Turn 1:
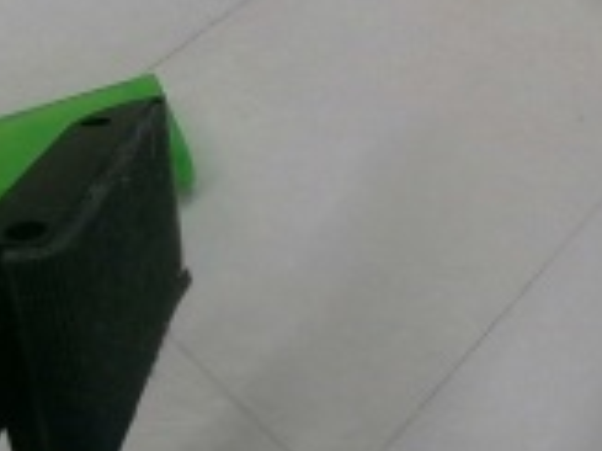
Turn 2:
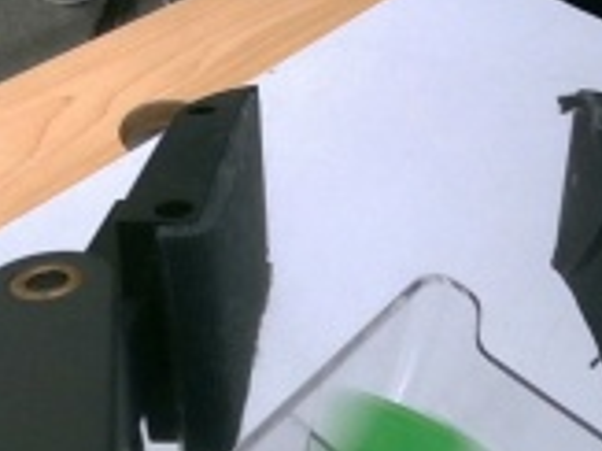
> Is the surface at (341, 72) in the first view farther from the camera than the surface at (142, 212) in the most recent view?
Yes.
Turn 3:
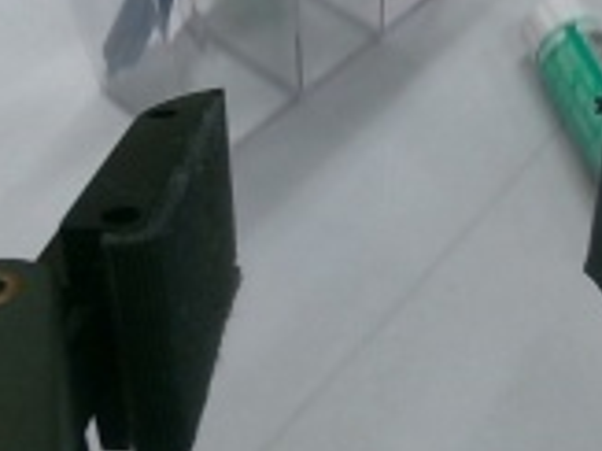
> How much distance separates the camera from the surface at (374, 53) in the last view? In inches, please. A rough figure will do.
~11 in.
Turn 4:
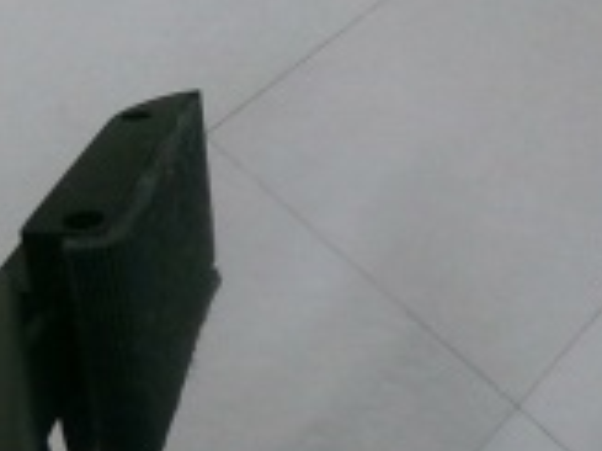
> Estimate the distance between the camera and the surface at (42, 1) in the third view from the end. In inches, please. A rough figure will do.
~62 in.
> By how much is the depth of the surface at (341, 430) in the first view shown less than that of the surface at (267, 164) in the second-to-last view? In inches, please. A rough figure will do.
4 in.
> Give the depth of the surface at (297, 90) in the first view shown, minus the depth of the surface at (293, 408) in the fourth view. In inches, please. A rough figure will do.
1 in.
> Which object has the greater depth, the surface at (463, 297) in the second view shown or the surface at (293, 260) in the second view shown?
The surface at (293, 260) in the second view shown.
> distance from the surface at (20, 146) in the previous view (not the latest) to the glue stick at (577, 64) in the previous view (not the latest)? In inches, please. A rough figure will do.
~7 in.
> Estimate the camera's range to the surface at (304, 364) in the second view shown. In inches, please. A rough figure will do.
~11 in.
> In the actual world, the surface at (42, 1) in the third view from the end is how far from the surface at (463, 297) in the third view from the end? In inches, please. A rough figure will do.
~61 in.
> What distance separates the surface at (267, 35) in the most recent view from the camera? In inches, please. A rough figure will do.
~8 in.
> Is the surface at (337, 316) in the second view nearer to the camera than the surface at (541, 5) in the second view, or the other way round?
The surface at (337, 316) in the second view.
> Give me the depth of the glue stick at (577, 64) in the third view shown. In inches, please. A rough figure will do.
~10 in.
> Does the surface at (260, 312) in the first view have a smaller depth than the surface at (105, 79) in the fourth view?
Yes.
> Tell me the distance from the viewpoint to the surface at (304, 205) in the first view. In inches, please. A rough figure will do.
~7 in.
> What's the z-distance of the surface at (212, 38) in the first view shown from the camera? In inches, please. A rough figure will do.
~7 in.
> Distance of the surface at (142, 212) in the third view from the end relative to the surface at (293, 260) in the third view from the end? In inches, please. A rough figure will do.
~9 in.
